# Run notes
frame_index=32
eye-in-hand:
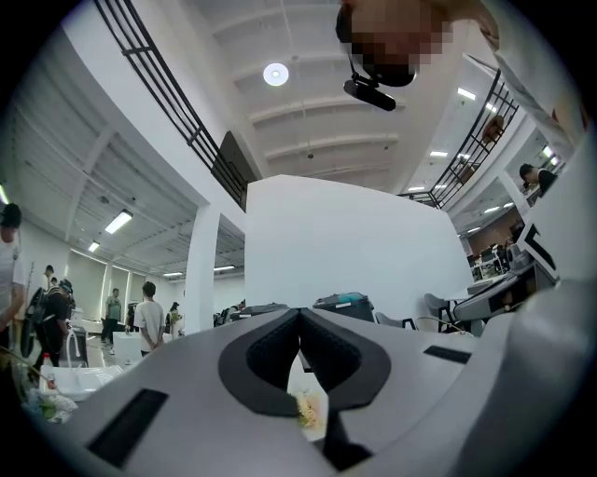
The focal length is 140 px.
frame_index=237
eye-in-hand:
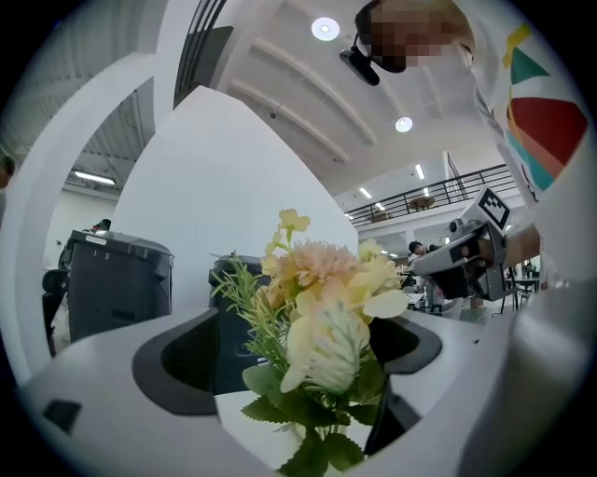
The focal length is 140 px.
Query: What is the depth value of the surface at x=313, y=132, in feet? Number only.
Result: 15.7
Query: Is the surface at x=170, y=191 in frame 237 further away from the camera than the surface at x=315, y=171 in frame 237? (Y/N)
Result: N.
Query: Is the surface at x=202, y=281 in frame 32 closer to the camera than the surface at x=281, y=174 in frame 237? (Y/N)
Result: Y.
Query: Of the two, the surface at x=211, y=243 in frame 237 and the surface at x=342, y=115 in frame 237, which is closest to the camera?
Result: surface at x=211, y=243 in frame 237
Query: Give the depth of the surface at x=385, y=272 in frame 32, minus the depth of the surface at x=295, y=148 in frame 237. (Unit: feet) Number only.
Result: -12.3
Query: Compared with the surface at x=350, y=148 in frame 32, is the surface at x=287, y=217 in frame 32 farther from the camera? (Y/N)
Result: N.
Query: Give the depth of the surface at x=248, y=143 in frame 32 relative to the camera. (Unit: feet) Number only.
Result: 11.5
